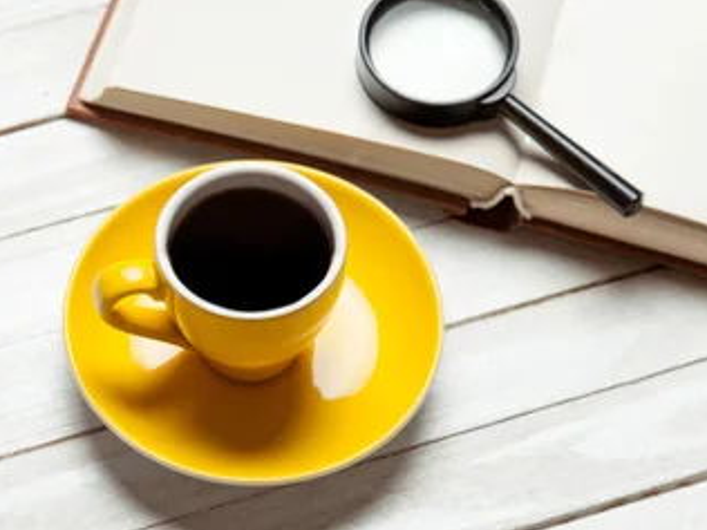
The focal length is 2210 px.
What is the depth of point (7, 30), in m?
0.783
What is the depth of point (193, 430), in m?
0.693
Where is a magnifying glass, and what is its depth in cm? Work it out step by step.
Pixel: (462, 70)
Edges: (372, 3), (638, 204)
Size in pixels = √((638 - 372)² + (204 - 3)²) = 333 px
Actual size ≈ 11.2 cm
Distance = focal length · actual size / size in pixels = 2210 · 11.2 / 333 = 74.3 cm
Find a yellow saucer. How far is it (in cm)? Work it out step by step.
Pixel: (278, 408)
Edges: (77, 376), (439, 341)
Size in pixels = √((439 - 77)² + (376 - 341)²) = 364 px
Actual size ≈ 11.5 cm
Distance = focal length · actual size / size in pixels = 2210 · 11.5 / 364 = 69.8 cm
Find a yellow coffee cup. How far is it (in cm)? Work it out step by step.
Pixel: (236, 269)
Edges: (110, 325), (341, 220)
Size in pixels = √((341 - 110)² + (325 - 220)²) = 254 px
Actual size ≈ 7.7 cm
Distance = focal length · actual size / size in pixels = 2210 · 7.7 / 254 = 67.0 cm
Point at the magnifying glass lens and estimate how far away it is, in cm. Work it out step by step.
Pixel: (437, 48)
Edges: (370, 41), (506, 57)
Size in pixels = √((506 - 370)² + (57 - 41)²) = 137 px
Actual size ≈ 4.6 cm
Distance = focal length · actual size / size in pixels = 2210 · 4.6 / 137 = 74.2 cm
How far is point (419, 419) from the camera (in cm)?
71.2
